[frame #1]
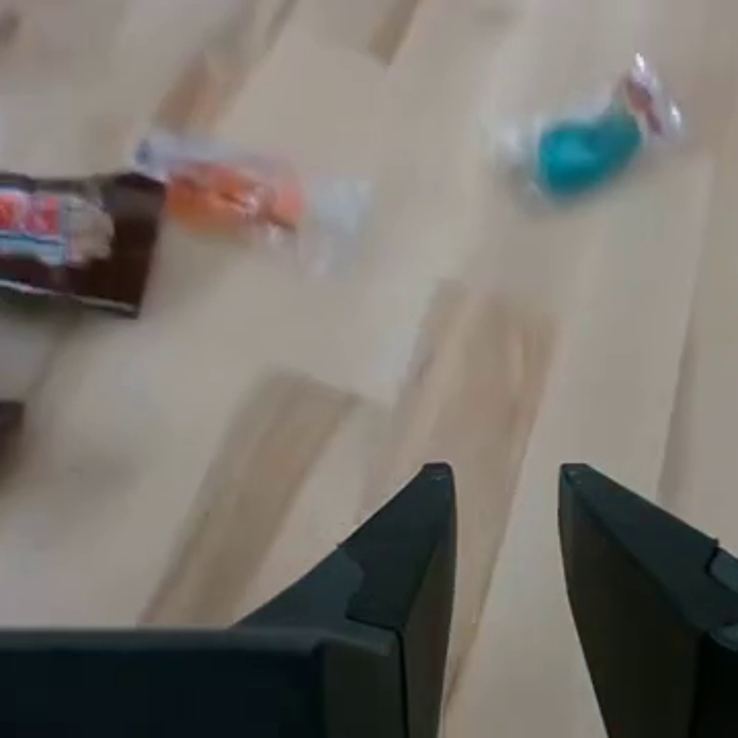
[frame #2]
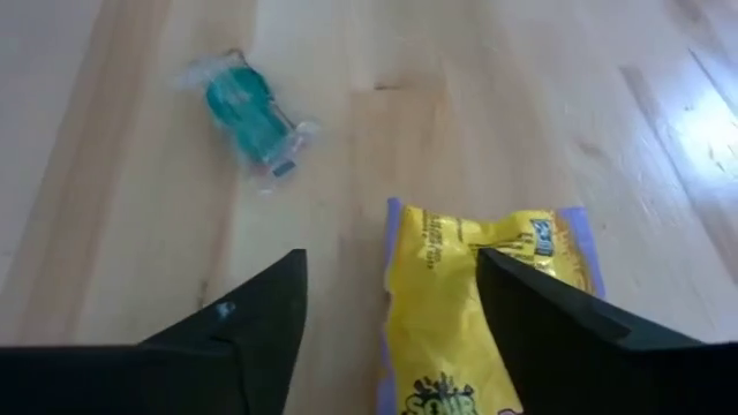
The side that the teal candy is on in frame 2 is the left.
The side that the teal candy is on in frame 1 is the right.
